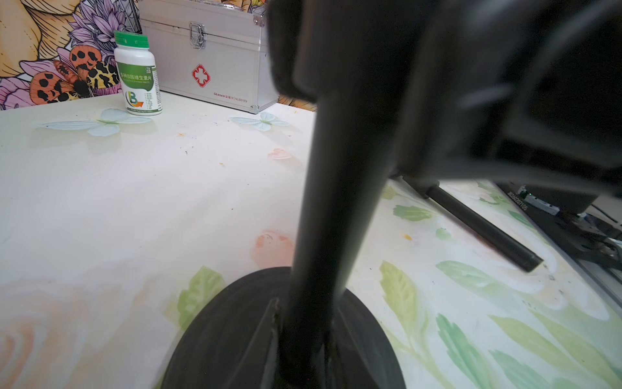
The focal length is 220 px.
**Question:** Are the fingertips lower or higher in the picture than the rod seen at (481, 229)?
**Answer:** lower

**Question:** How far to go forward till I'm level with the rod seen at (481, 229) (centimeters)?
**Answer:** 12.6 centimeters

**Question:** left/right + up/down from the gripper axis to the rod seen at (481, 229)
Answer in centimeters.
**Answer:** 18.9 centimeters right and 5.3 centimeters down

